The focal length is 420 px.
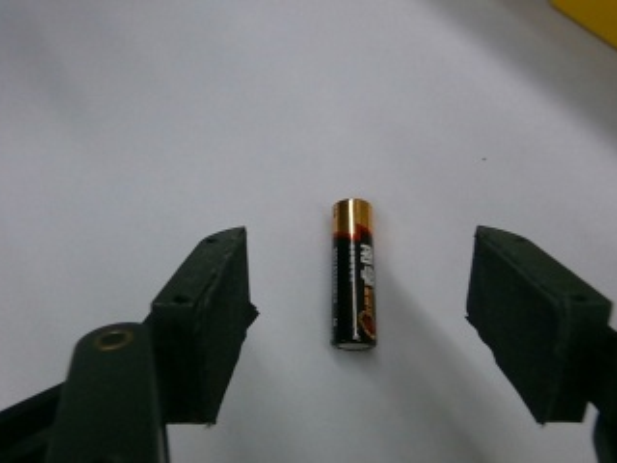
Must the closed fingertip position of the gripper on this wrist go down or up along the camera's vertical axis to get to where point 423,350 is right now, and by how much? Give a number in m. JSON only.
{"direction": "down", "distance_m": 0.031}

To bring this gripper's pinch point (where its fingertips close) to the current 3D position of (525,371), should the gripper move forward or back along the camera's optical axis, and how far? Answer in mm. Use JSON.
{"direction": "back", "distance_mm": 36}

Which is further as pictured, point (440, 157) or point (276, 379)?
point (440, 157)

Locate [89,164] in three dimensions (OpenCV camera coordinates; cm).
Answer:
(-8.8, -2.7, 17.3)

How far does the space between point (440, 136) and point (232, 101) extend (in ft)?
0.29

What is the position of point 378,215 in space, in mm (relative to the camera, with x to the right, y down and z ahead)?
(26, -6, 153)

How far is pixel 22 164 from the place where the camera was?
175mm

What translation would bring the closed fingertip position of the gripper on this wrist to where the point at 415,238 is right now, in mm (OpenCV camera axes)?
(25, -4, 36)

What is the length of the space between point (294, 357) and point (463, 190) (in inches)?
3.42

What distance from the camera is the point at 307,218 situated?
15.4 centimetres

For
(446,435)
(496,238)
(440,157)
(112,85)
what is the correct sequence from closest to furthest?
1. (496,238)
2. (446,435)
3. (440,157)
4. (112,85)

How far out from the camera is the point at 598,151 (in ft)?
0.52

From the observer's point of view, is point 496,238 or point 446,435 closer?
point 496,238

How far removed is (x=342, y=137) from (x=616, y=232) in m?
0.11

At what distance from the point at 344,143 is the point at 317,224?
0.124 ft

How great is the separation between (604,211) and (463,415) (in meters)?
0.09

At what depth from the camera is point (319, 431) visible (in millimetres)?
124

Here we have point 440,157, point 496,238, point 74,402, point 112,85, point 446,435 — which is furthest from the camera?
point 112,85

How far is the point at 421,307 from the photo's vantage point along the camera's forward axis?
137 mm

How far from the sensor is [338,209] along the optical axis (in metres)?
0.14

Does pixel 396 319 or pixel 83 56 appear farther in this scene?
pixel 83 56

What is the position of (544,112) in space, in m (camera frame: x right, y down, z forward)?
(0.098, -0.049, 0.168)

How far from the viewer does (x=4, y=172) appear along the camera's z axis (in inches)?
6.86

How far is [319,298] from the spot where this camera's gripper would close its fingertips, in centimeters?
3.5

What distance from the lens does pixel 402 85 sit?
0.18m

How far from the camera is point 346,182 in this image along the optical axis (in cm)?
16.0

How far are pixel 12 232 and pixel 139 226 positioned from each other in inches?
1.92
